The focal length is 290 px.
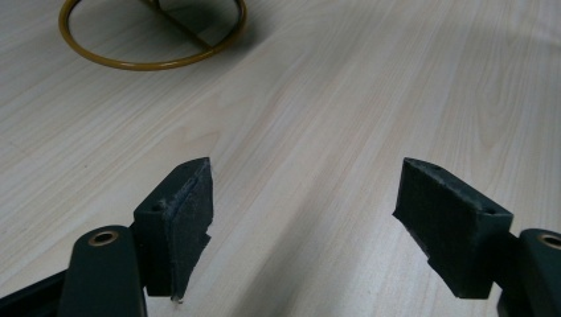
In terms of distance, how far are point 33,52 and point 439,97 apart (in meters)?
0.33

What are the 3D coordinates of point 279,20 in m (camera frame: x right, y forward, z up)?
(-0.001, 0.280, 0.135)

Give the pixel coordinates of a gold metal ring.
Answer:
(151, 66)

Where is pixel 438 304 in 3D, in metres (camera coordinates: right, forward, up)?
(0.083, 0.150, -0.077)

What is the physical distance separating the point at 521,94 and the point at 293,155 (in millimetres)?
216

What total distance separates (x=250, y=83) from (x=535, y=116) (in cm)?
23.4

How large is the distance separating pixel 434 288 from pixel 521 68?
242 mm

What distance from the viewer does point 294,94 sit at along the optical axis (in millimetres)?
225

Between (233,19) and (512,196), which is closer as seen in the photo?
(512,196)

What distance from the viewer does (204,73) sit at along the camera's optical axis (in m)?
0.23

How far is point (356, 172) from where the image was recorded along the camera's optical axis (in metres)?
0.19

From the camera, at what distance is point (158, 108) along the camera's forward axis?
0.677ft

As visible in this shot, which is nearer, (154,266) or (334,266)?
(154,266)

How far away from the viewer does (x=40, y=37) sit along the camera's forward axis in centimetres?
23.8

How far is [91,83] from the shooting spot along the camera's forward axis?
21.5 centimetres

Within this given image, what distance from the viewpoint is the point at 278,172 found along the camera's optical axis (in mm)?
186

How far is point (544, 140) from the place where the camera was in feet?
0.72

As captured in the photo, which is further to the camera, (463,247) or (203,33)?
(203,33)
